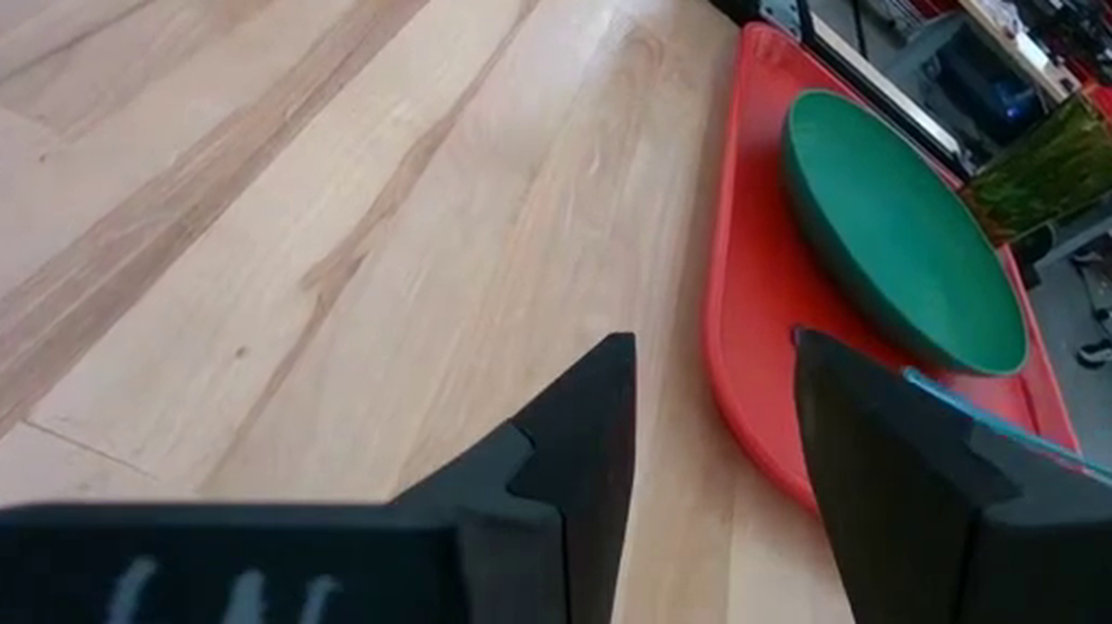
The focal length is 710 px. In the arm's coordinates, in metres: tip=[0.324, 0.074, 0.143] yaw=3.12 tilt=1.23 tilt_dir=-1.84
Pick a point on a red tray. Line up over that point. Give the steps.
Red tray: at (769, 296)
Going straight down, the gripper lands at: (380, 617)
Error right in the image ~ 0.179 m
Error up in the image ~ 0.204 m
Image right, in the arm's axes = (cos(yaw), sin(yaw)) = (cos(3.12), sin(3.12)) = (-1.000, 0.022)
Image up, in the arm's axes = (-sin(yaw), cos(yaw)) = (-0.022, -1.000)
Move = error right * image right + error up * image up = 0.179 * (-1.000, 0.022) + 0.204 * (-0.022, -1.000) = (-0.183, -0.200) m
Target = tip + move = (0.324, 0.074) + (-0.183, -0.200) = (0.141, -0.126) m
Distance to move = sqrt((-0.183)**2 + (-0.200)**2) = 0.271 m
Lined up before the move (within 0.02 m)? 0.271 >= 0.02, so no
